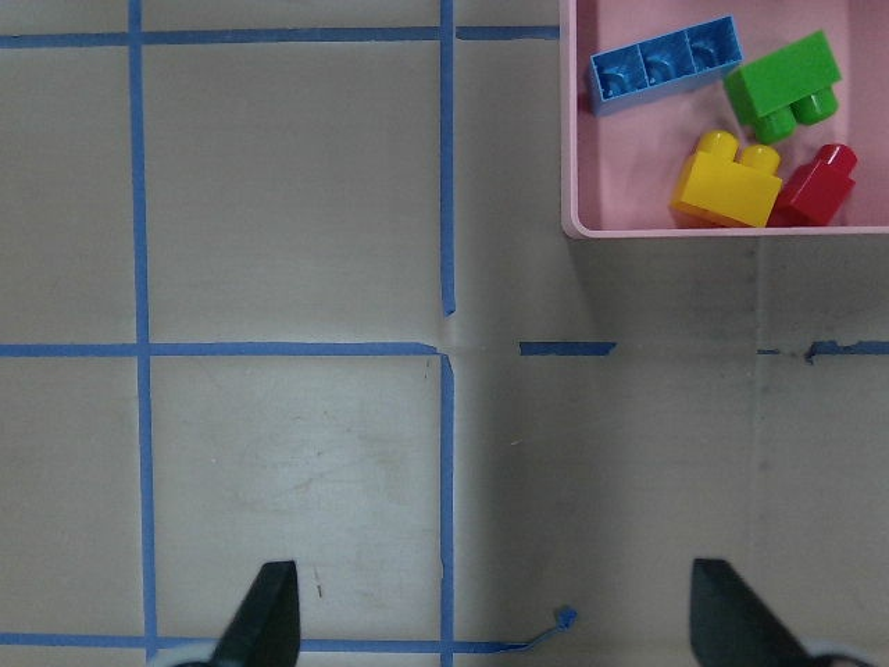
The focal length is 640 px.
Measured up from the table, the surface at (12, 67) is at 0 millimeters.
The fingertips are 342 millimeters off the table.
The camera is 499 millimeters above the table.
